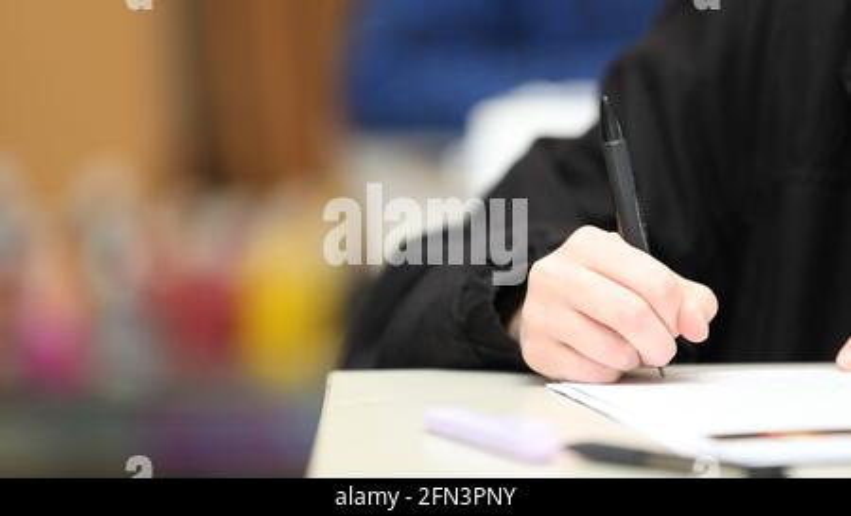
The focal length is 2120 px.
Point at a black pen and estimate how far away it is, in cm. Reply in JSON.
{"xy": [623, 182], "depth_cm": 97.4}
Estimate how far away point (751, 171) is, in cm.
116.7
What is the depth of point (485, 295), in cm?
102.5
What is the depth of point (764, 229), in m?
1.16
